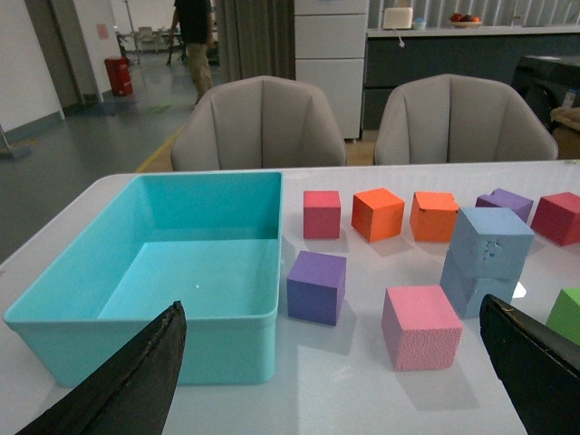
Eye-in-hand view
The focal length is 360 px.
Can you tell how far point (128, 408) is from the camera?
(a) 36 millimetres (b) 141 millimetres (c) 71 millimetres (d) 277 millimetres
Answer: c
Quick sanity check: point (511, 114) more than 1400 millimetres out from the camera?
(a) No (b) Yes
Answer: a
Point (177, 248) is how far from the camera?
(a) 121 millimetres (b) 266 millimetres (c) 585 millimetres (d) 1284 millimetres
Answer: c
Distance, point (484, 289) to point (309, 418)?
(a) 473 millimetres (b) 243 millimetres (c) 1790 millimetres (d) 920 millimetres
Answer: b
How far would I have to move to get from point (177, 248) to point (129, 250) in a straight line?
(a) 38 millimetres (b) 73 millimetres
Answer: b
